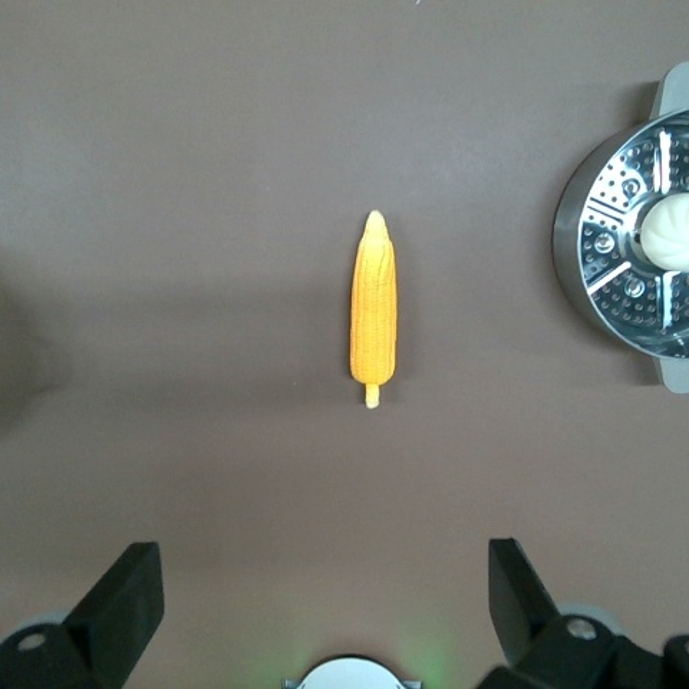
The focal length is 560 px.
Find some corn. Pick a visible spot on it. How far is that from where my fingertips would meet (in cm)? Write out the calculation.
Where the fingertips would meet: pixel (327, 549), depth ≈ 16.4 cm
Corn: pixel (373, 315), depth ≈ 56.7 cm
Forward = object depth - fingertip depth = 56.7 - 16.4 = 40.3 cm
Right of the fingertips ≈ 2.1 cm
Down from the fingertips ≈ -9.2 cm
Distance = sqrt(forward^2 + right^2 + down^2) = sqrt(40.3^2 + 2.1^2 + (-9.2)^2) = 41.4 cm
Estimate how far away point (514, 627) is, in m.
0.122
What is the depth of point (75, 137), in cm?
57.1
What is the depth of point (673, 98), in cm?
50.0
